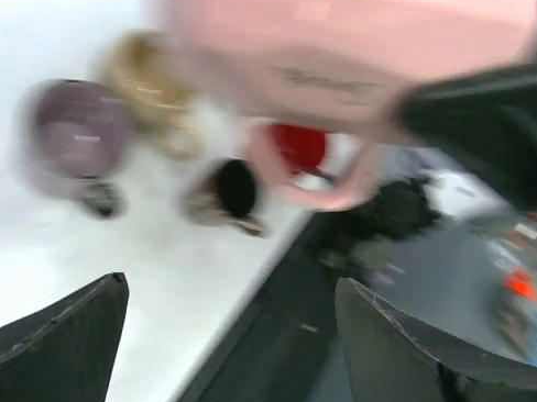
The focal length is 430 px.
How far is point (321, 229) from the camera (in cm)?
61.7
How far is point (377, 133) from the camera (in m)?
0.16
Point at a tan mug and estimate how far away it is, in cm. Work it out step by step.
Location: (159, 101)
Opposite edges: (121, 40), (190, 157)
Size in the image = sqrt((190 - 121)**2 + (157 - 40)**2) = 136 px
Real size ~ 12.7 cm
Distance = focal length * real size / size in the image = 430 * 12.7 / 136 = 40.2 cm
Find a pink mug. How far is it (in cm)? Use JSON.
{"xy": [322, 48], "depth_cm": 12.8}
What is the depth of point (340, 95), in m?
0.14
